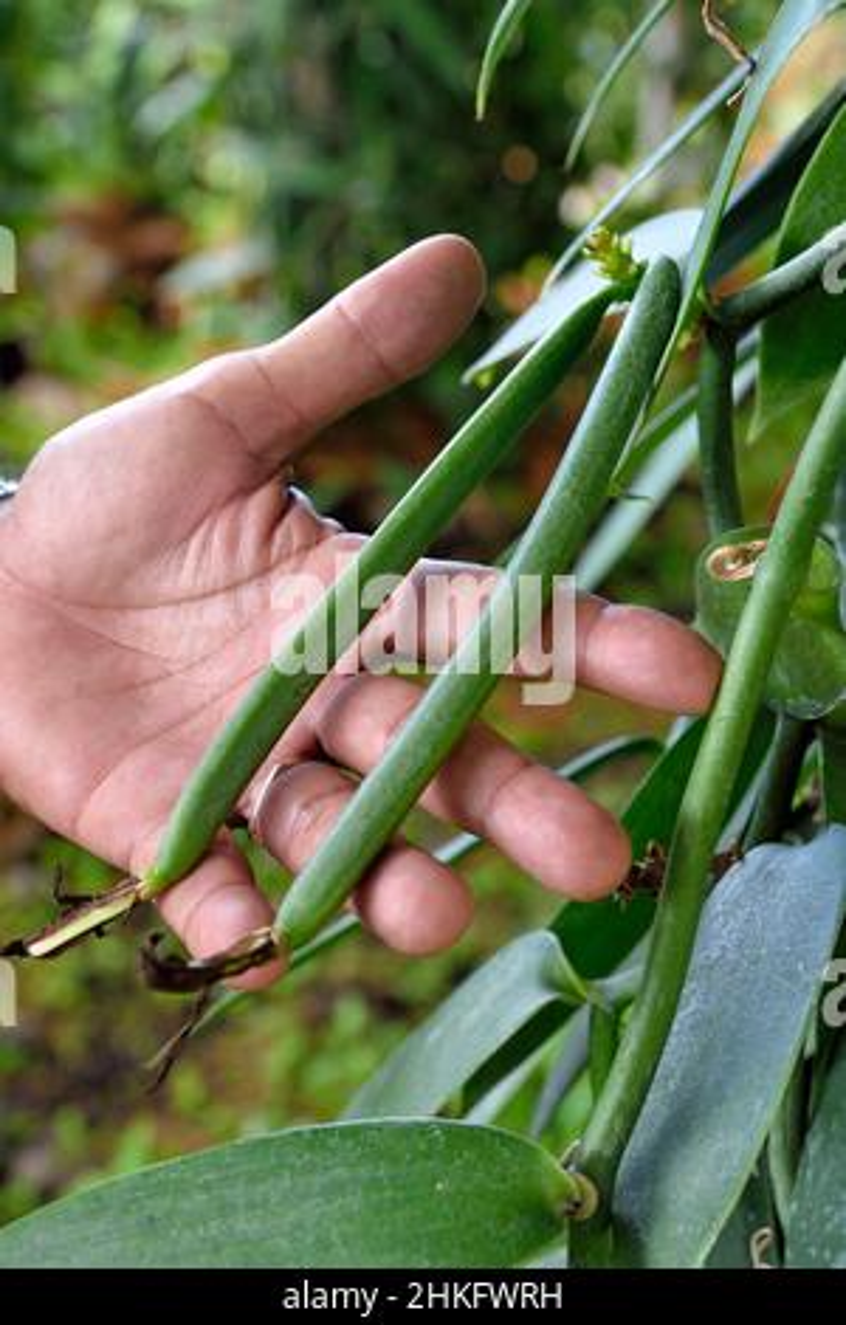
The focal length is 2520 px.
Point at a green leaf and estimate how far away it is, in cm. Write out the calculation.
Position in the image: (469, 1027)
Edges: (353, 1117), (562, 954)
Size in the image = √((562 - 353)² + (1117 - 954)²) = 265 px
Real size ≈ 6.2 cm
Depth = focal length · real size / size in the image = 2520 · 6.2 / 265 = 59.0 cm
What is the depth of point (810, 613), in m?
0.55
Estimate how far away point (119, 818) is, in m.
0.65
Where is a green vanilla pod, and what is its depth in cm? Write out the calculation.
Position in the image: (466, 669)
Edges: (297, 945), (675, 269)
Size in the image = √((675 - 297)² + (945 - 269)²) = 775 px
Real size ≈ 16.3 cm
Depth = focal length · real size / size in the image = 2520 · 16.3 / 775 = 53.0 cm
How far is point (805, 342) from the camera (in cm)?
64.6
